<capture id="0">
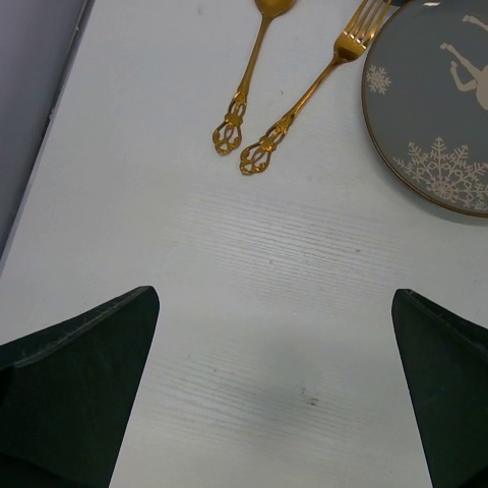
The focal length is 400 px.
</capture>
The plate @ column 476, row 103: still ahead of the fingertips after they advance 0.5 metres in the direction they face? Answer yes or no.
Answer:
No.
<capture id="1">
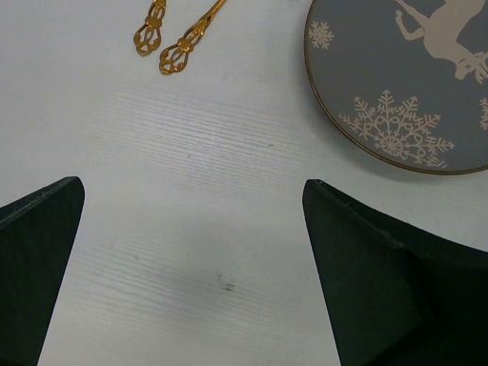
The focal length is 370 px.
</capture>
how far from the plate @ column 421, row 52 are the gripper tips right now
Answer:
0.295 metres.
